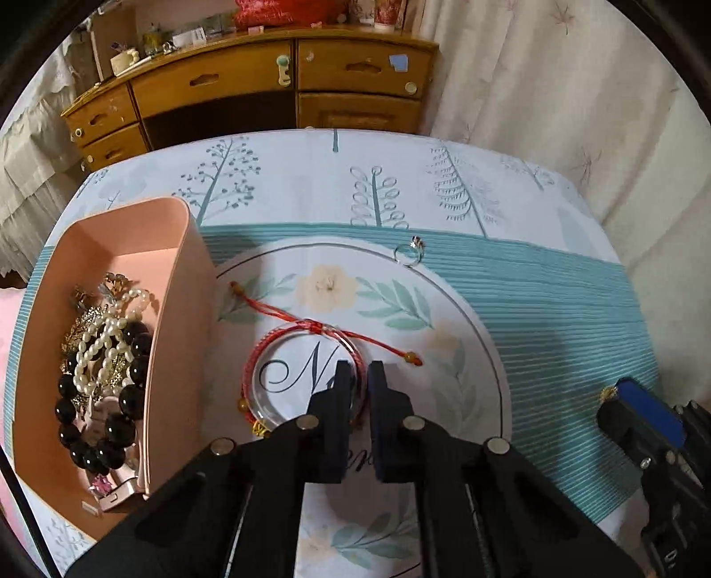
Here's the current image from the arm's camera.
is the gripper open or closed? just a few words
almost fully closed
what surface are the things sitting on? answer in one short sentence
they're on a table covered with a white and teal cloth with a plant print.
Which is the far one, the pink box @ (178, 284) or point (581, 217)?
Point (581, 217).
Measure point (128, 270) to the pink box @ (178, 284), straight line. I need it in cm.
Roughly 9.3 cm.
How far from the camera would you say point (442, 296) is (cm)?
Roughly 15.5 cm.
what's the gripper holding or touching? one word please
bracelet
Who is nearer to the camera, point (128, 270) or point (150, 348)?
Point (150, 348).
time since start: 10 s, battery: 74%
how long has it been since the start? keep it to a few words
10 seconds
